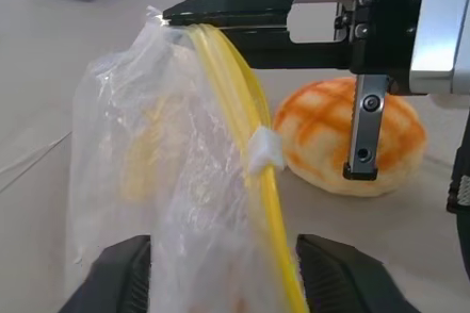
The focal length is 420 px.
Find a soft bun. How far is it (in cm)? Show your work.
Location: (313, 132)
Opposite edges: (278, 110), (418, 166)
Size in pixels = sqrt((418 - 278)^2 + (166 - 110)^2) = 151 px
Physical size ≈ 8.9 cm
Depth = focal length * physical size / size in pixels = 420 * 8.9 / 151 = 24.8 cm
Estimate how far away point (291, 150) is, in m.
0.26
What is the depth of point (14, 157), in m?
0.28
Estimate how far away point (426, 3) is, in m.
0.11
